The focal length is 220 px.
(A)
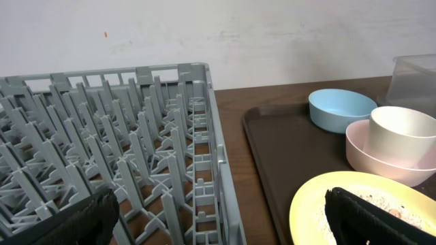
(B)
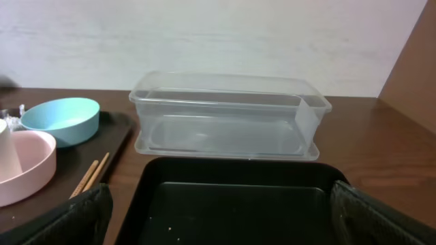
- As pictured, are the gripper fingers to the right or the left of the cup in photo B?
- Right.
